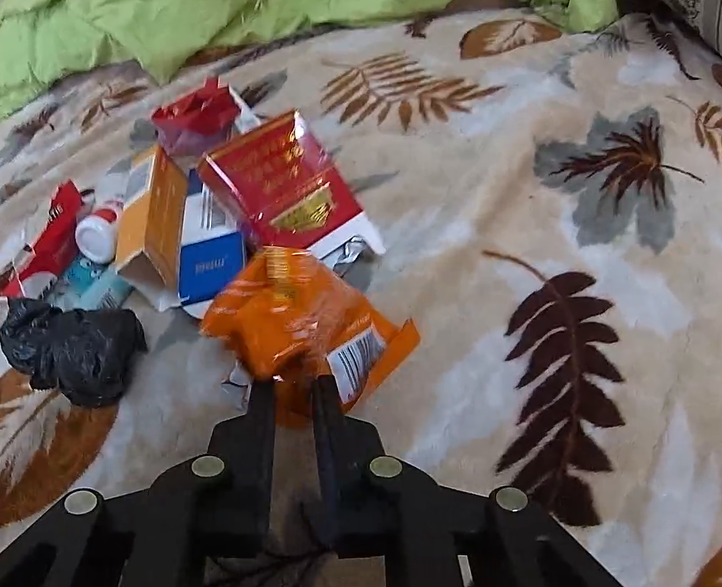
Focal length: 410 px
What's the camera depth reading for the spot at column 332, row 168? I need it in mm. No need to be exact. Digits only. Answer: 195
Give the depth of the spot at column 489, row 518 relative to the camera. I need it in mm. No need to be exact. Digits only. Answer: 69
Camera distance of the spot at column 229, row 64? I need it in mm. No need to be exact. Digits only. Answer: 406
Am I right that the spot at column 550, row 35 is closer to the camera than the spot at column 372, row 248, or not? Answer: no
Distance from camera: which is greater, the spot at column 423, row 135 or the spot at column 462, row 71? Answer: spot at column 462, row 71
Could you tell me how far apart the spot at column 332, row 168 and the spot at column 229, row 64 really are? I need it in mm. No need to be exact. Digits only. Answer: 321
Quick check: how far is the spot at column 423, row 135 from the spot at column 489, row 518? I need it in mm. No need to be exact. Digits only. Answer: 257
